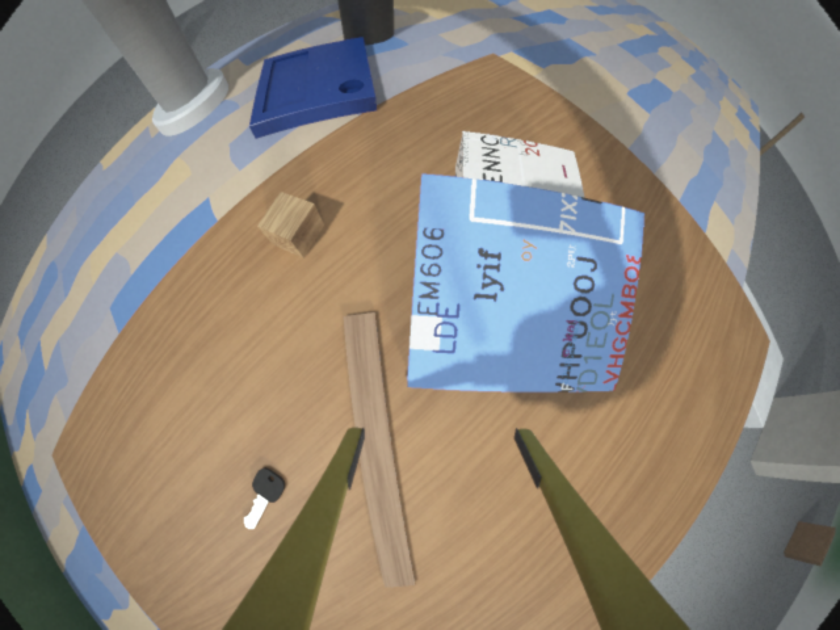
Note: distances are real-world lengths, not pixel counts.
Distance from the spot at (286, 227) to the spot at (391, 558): 0.197 m
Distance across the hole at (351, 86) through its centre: 0.021 m
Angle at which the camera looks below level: 77 deg
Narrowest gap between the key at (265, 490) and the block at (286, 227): 0.128 m
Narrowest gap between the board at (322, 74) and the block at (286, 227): 0.087 m
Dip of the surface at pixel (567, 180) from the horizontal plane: 0 deg
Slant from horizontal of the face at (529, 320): 26 deg
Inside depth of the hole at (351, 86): 0.010 m
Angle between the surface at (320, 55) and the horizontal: 0 deg
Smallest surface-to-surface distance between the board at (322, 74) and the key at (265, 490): 0.244 m
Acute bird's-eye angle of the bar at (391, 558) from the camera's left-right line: 82 deg
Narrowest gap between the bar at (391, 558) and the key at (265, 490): 0.047 m
